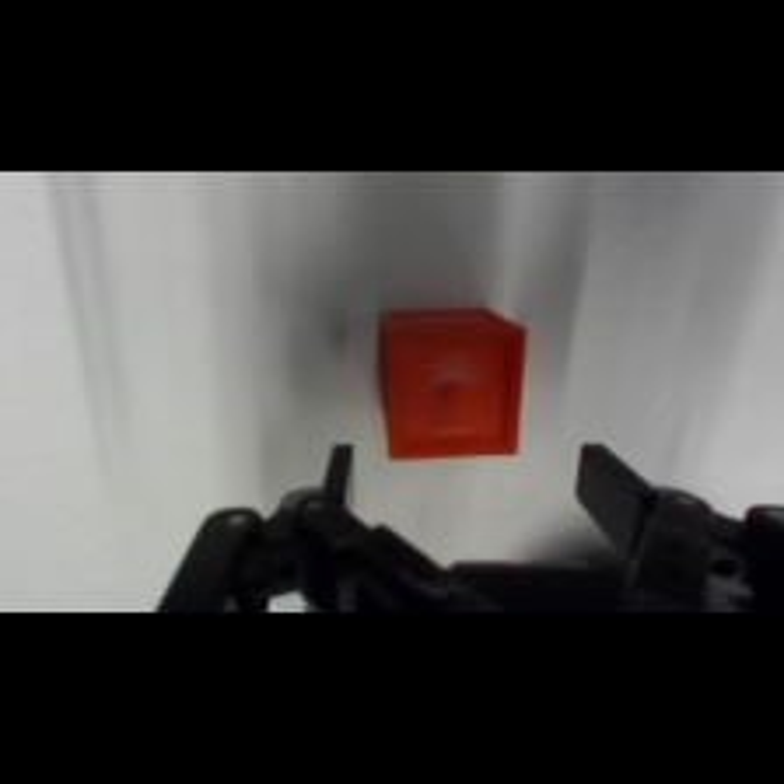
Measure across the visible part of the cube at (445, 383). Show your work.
Real size ≈ 5.4 cm
Edges: (383, 383), (519, 383)
Apparent size = 519 − 383 = 136 px
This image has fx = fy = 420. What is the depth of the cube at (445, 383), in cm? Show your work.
Distance from the camera = focal length × real size ÷ apparent size = 420 × 5.4 ÷ 136 = 16.7 cm
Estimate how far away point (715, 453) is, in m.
0.240
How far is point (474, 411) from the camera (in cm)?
17.3
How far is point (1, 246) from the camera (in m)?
0.189
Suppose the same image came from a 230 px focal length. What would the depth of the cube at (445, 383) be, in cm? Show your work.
Distance from the camera = focal length × real size ÷ apparent size = 230 × 5.4 ÷ 136 = 9.1 cm
